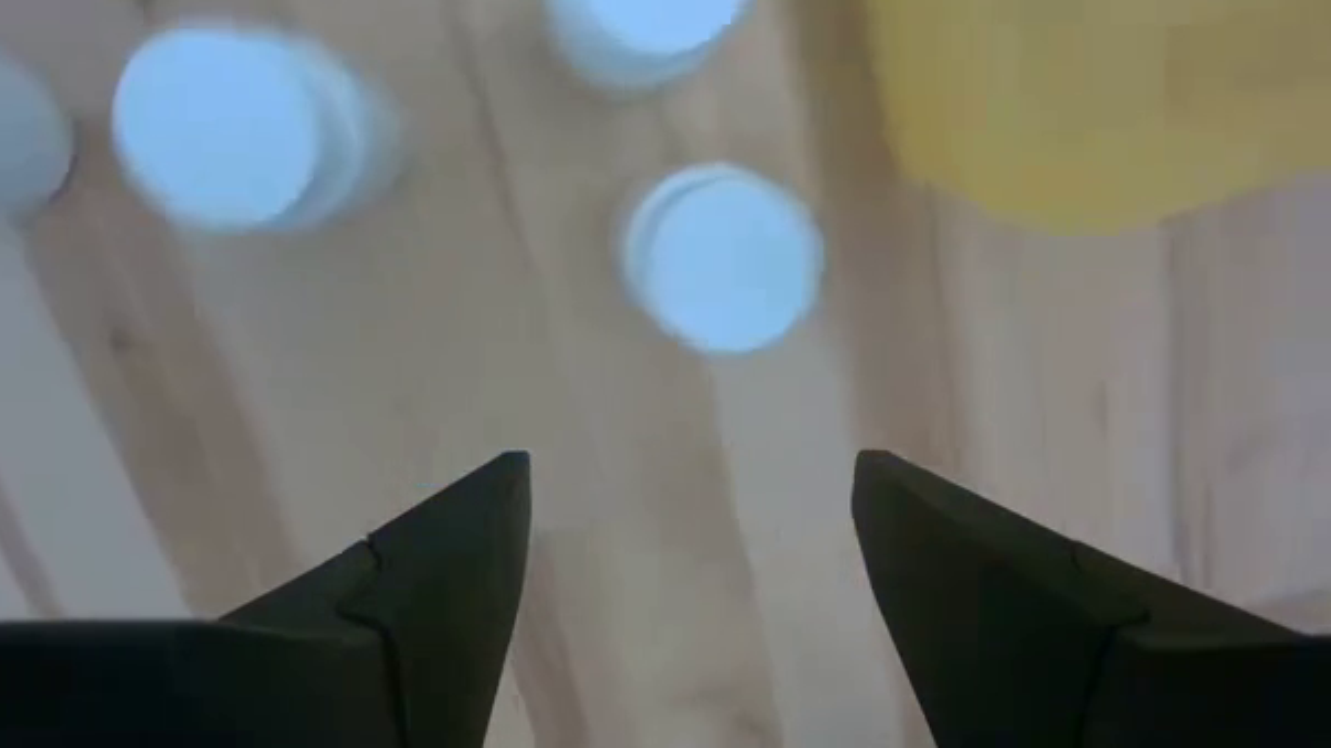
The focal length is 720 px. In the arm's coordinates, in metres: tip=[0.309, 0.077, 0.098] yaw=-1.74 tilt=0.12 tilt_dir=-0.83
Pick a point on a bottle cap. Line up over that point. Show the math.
Bottle cap: pixel (722, 257)
Spot straight below the gripper: (634, 320)
Error right in the picture ≈ 0.011 m
Error up in the picture ≈ 0.028 m
Picture right, in the arm's axes = (cos(yaw), sin(yaw)) = (cos(-1.74), sin(-1.74)) = (-0.168, -0.986)
Picture up, in the arm's axes = (-sin(yaw), cos(yaw)) = (0.986, -0.168)
Move = error right × picture right + error up × picture up = 0.011 × (-0.168, -0.986) + 0.028 × (0.986, -0.168) = (0.026, -0.016) m
Target = tip + move = (0.309, 0.077) + (0.026, -0.016) = (0.335, 0.061) m
Distance to move = √(0.026² + (-0.016)²) = 0.031 m
Lined up before the move (within 0.02 m)? 0.031 ≥ 0.02, so no
